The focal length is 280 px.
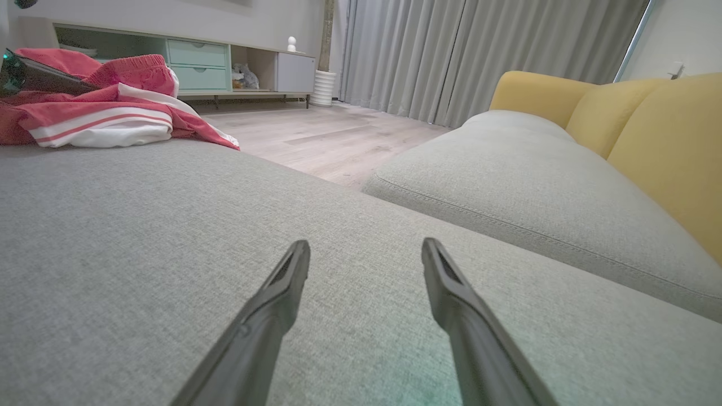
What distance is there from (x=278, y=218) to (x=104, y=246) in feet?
0.310

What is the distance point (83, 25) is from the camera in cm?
131.4

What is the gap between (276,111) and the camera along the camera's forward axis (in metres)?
2.514

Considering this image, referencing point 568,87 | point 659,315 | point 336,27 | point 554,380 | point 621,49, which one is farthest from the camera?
point 336,27

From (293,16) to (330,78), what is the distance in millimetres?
654

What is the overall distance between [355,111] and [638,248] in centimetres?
322.7

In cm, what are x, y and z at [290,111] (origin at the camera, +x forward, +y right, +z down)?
(261.1, -66.8, -107.1)

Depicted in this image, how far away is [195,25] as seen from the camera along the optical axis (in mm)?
2005

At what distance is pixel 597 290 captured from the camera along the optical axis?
0.642 feet

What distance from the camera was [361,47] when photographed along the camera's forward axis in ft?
11.344

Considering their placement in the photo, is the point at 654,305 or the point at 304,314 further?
the point at 654,305

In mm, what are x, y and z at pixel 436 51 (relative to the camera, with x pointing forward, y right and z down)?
(3095, 851, -1960)

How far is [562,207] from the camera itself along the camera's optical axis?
1.297 ft

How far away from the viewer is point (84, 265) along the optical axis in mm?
129

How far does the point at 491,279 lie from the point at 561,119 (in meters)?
2.534

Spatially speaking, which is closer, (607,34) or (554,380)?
(554,380)

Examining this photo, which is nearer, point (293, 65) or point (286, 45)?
point (293, 65)

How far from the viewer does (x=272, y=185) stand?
258mm

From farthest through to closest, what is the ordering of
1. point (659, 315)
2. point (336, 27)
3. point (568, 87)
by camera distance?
point (336, 27) > point (568, 87) > point (659, 315)

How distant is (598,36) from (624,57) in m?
0.308

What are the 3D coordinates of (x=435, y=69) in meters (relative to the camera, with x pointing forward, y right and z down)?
(3.166, 0.855, -1.791)

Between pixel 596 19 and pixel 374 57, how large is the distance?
2244mm

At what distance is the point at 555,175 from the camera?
508mm
